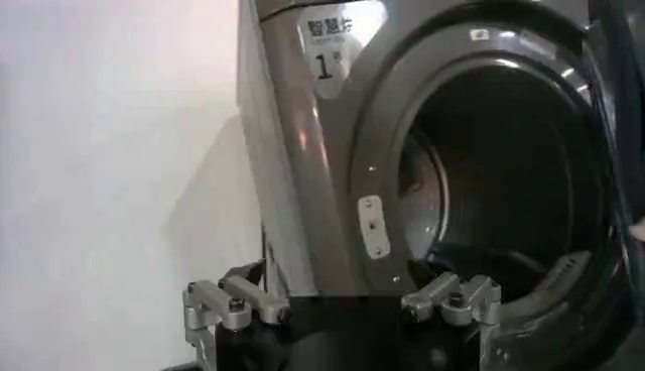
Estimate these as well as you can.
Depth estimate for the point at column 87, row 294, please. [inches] 29.4 inches
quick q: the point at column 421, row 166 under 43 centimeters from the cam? No
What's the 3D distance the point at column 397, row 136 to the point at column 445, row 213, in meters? 0.660 meters
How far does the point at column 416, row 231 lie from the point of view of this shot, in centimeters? 101.2 centimeters
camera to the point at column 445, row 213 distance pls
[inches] 39.7 inches
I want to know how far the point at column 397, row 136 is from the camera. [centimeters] 42.6 centimeters
